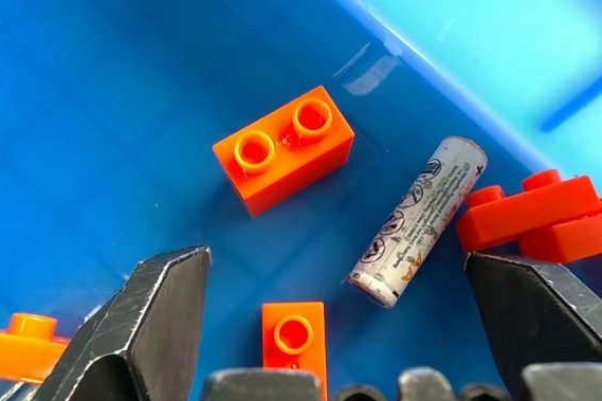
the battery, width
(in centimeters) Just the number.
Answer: 1.3
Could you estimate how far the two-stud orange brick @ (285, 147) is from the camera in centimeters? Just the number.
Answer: 9.9
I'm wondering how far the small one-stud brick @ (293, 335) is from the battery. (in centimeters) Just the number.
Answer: 4.1
